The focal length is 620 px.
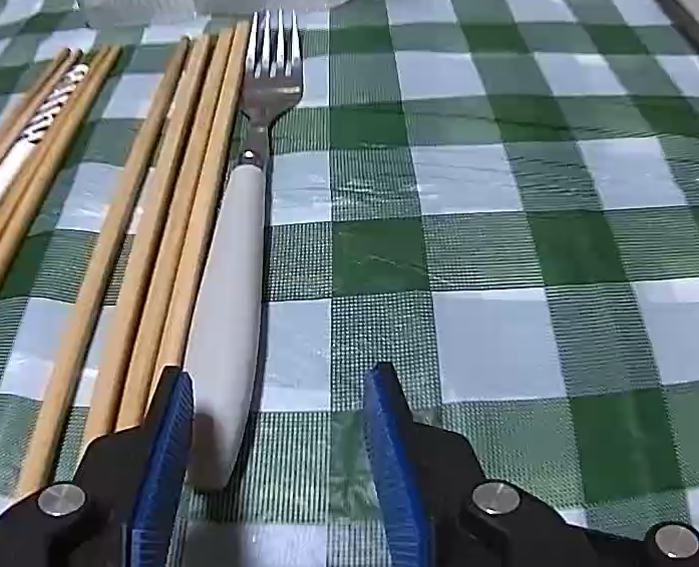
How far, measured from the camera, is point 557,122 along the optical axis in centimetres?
20.5

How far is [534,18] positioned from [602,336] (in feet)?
0.554

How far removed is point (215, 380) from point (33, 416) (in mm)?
51

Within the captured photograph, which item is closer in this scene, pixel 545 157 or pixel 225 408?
pixel 225 408

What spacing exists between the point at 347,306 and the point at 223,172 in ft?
0.226

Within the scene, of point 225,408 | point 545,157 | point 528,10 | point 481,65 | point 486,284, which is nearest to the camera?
point 225,408

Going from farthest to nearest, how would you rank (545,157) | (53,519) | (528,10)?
(528,10) > (545,157) > (53,519)

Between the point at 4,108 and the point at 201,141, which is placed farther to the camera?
the point at 4,108

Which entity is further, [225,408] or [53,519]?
[225,408]

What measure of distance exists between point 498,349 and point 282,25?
18.3 centimetres

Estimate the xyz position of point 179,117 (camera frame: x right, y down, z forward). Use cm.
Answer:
(-6.2, -6.1, 21.4)

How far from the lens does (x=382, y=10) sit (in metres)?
0.263

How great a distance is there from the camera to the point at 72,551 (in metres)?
0.070

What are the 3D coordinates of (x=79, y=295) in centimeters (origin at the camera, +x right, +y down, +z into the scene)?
(-7.7, 0.4, 16.5)

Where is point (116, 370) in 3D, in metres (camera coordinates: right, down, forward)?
(-0.060, 0.023, 0.150)

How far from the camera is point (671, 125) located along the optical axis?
20.2cm

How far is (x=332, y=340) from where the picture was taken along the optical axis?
157 mm

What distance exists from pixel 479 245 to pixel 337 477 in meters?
0.077

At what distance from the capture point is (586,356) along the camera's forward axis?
0.149 m

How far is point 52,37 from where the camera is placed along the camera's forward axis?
276 mm

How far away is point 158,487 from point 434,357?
84 mm

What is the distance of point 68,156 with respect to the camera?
20.9 centimetres

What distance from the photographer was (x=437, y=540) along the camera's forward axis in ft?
0.259
